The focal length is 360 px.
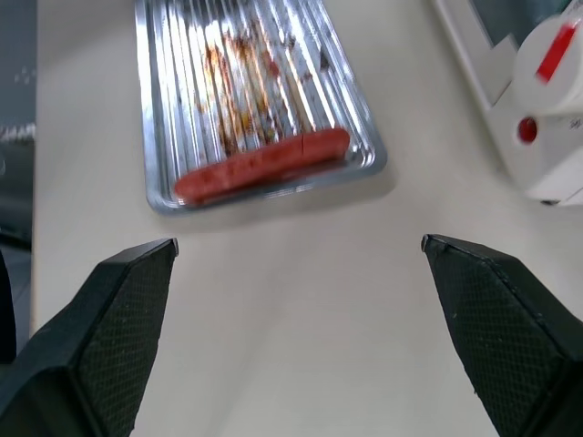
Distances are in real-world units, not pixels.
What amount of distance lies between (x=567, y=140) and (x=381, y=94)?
0.12m

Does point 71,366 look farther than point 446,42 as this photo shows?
No

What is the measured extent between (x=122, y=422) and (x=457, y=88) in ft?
0.88

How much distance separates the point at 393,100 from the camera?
0.25 meters

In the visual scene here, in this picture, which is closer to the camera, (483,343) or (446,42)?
(483,343)

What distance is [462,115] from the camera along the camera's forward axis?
23.8 cm

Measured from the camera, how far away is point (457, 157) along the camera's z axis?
22.3 centimetres

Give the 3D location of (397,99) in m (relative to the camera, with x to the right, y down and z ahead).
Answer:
(0.077, -0.082, 0.247)

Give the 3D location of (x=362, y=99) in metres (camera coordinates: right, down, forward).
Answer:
(0.051, -0.080, 0.242)

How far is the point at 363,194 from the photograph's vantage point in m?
0.21

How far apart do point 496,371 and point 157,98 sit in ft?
0.83

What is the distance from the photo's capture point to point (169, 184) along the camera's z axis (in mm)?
220

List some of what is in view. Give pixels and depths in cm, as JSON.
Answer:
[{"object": "sausage", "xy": [264, 164], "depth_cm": 20.4}]

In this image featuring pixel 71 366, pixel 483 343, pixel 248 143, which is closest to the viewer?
pixel 71 366

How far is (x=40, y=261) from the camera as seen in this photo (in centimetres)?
20.4

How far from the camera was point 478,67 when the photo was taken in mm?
211

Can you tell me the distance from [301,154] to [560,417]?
16.6 centimetres

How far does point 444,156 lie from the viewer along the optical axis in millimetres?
224
